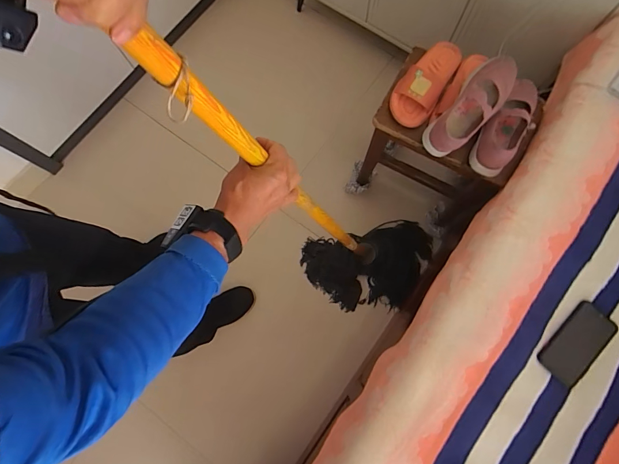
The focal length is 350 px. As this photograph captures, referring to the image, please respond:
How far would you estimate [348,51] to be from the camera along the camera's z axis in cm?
149.4

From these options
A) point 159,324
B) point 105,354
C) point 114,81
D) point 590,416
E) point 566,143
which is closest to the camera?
point 105,354

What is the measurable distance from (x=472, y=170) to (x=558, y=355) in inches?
16.49

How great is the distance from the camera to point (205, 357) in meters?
1.262

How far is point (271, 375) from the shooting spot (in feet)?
4.021

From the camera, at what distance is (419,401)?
65.5cm

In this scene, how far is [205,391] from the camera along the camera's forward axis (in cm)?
122.6

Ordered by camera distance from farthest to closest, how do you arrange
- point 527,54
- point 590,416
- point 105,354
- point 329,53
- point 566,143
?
point 329,53 → point 527,54 → point 566,143 → point 590,416 → point 105,354

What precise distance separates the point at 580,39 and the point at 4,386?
4.059ft

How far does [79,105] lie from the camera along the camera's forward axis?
129.2 centimetres

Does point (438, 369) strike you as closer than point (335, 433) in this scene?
Yes

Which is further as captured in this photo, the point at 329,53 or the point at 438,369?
the point at 329,53

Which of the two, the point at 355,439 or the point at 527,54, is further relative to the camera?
the point at 527,54

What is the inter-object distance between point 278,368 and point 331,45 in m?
1.319

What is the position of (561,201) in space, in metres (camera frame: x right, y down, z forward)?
(0.509, -0.061, 0.717)

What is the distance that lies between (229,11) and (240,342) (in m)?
1.455

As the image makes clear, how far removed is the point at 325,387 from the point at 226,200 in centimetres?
95.5

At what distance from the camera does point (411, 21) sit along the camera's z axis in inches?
45.78

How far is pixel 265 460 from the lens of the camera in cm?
111.5

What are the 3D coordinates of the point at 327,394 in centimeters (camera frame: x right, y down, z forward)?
(5.8, 53.6, 117.2)

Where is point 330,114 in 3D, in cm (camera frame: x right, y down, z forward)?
(9.8, -54.8, 164.8)

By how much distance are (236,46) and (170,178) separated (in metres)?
0.714

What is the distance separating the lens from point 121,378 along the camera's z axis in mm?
293
